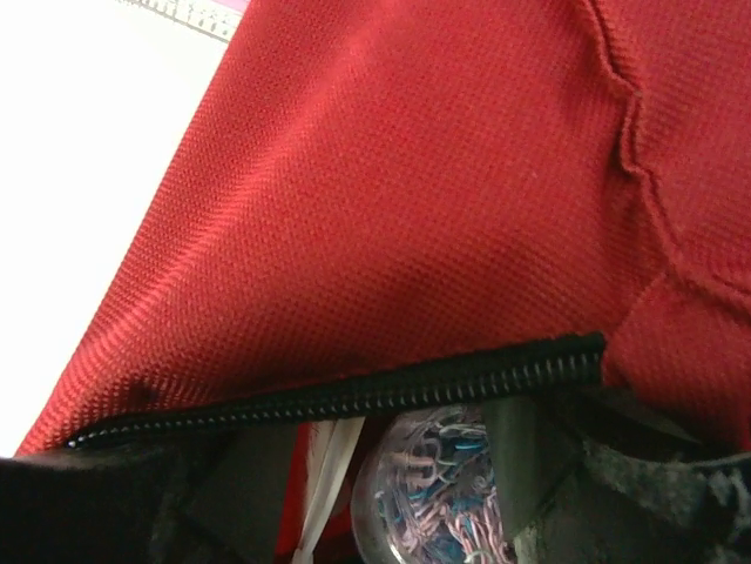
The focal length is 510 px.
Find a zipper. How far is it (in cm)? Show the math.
Pixel: (359, 389)
Edges: (70, 437), (600, 356)
Size in pixels = √((600 - 70)² + (437 - 356)²) = 536 px
Actual size ≈ 8.6 cm
Distance = focal length × actual size / size in pixels = 510 × 8.6 / 536 = 8.2 cm
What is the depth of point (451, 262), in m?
0.085
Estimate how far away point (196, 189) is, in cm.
10.3
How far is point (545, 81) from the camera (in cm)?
9.4
